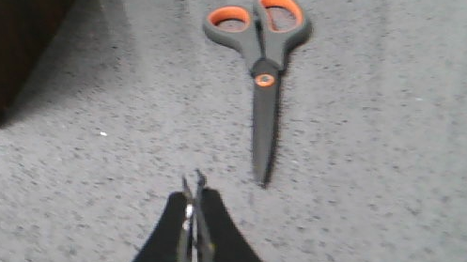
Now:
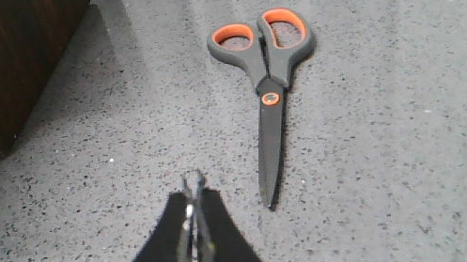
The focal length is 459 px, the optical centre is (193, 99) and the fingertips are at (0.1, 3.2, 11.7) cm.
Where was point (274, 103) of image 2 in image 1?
[269, 84]
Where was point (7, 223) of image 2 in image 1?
out of view
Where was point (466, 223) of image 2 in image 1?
[455, 207]
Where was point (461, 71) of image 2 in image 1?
[453, 63]
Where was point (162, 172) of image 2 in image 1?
[154, 147]
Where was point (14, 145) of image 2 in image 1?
[5, 115]
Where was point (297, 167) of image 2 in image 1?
[289, 148]
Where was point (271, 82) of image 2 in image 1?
[265, 64]
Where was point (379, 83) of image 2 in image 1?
[372, 70]
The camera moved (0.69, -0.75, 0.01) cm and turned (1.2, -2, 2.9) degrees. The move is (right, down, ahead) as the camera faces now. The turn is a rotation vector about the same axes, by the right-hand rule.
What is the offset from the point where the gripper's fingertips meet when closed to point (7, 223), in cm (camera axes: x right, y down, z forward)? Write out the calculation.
In image 1: out of view, so can't triangulate
Depth by eye ≈ 25.8 cm
Right of the camera ≈ -10.3 cm
Down from the camera ≈ 7.0 cm
From the fingertips = (right, down, depth) − fingertips = (-10.3, 7.0, 25.8) − (0.1, 3.2, 11.7) = (-10.4, 3.8, 14.1) cm
Between the fingers? no
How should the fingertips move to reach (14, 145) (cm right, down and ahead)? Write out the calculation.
In image 1: (5, 115)
Lens distortion: small, but there's too little parallax to triangulate reliably
Depth by eye ≈ 31.6 cm
Right of the camera = (x − centre x) × depth / focal length = (14 − 193) × 31.6 / 459 = -12.3 cm
Down from the camera = (y − centre y) × depth / focal length = (145 − 99) × 31.6 / 459 = 3.2 cm
From the fingertips = (right, down, depth) − fingertips = (-12.3, 3.2, 31.6) − (0.1, 3.2, 11.7) = (-12.4, 0.0, 19.9) cm
Between the fingers? no
